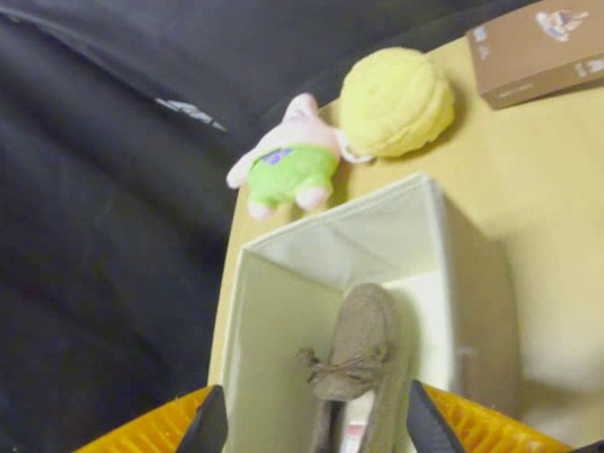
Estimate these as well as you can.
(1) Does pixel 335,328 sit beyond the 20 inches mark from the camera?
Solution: No
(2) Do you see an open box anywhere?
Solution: Yes
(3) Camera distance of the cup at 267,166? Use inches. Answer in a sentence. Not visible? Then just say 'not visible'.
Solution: not visible
